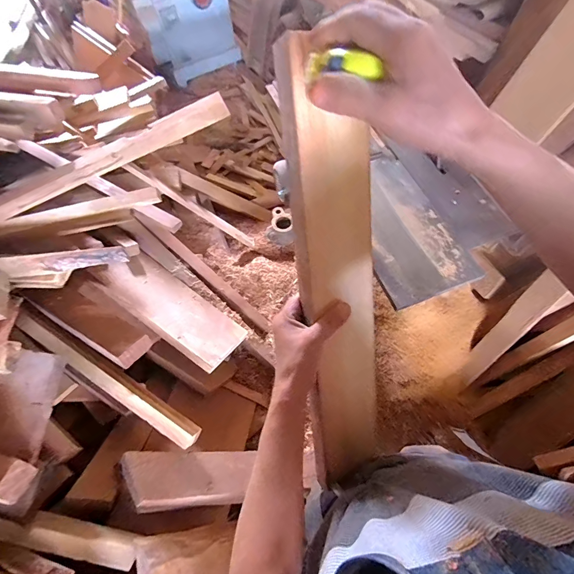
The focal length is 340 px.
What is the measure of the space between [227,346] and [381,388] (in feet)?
1.927

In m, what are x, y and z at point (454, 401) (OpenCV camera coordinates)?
(0.637, 0.436, 1.234)

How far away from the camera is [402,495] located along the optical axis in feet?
1.146

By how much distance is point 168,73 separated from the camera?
7.826ft

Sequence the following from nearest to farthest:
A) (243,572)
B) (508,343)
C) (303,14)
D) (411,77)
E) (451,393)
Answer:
(411,77), (243,572), (508,343), (451,393), (303,14)

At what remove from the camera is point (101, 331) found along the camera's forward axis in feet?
3.139

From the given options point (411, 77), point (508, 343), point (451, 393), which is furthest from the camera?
point (451, 393)

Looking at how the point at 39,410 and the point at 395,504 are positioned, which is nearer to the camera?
the point at 395,504

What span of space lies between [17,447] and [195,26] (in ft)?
8.239

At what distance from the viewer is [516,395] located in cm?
114.2

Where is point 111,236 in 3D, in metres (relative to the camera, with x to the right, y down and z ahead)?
(-0.617, -0.176, 1.251)

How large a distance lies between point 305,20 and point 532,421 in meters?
2.215

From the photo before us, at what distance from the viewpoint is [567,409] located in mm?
1053

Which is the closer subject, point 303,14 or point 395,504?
point 395,504

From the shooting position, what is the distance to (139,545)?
29.21 inches

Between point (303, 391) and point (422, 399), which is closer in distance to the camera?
point (303, 391)

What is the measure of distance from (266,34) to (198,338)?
2.162m

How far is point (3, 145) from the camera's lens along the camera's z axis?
0.807 m

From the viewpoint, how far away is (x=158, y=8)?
2.130 m

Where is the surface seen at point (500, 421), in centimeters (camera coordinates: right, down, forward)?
(79.3, 50.1, 119.3)

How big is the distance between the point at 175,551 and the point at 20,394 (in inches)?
19.77

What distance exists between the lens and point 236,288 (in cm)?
138.2

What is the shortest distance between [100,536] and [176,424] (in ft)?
0.896
